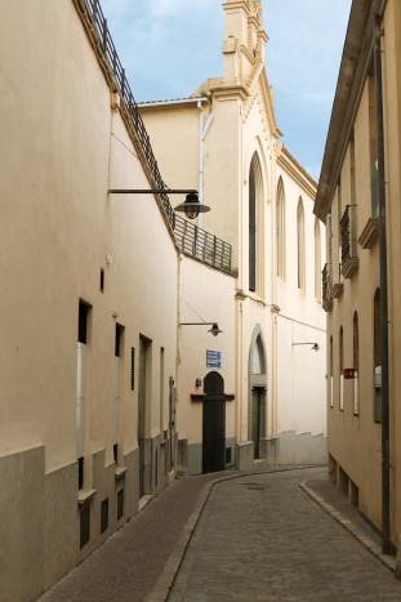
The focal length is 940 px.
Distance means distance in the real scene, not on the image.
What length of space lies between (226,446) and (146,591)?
1997 cm

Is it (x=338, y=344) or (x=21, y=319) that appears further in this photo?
(x=338, y=344)

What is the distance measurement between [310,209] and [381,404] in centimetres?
3225

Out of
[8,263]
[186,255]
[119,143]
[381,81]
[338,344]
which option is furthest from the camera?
[186,255]

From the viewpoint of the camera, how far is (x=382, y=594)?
8620 mm

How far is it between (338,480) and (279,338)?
14.4 metres

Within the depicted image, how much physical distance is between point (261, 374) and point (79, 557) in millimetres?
22930

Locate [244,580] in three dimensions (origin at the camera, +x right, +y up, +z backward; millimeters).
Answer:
(437, -2768, -9508)

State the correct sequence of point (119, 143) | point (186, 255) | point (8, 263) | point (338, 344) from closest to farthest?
point (8, 263), point (119, 143), point (338, 344), point (186, 255)

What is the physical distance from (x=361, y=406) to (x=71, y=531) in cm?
613

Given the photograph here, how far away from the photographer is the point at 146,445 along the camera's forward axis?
17.3m

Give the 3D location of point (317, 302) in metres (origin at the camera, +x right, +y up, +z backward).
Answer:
(5.23, -0.05, -41.91)

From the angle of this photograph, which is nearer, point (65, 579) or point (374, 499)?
point (65, 579)

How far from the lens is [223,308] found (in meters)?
28.8

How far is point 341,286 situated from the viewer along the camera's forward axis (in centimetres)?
1792

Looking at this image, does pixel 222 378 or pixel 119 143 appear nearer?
pixel 119 143

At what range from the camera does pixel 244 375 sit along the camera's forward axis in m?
30.2

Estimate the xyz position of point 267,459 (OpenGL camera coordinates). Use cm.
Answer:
(228, -536, -3220)

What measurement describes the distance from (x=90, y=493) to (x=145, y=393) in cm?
750

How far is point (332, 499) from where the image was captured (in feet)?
57.8

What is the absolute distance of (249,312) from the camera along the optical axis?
3133cm

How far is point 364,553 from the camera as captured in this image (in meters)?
10.9

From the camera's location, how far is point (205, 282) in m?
27.1
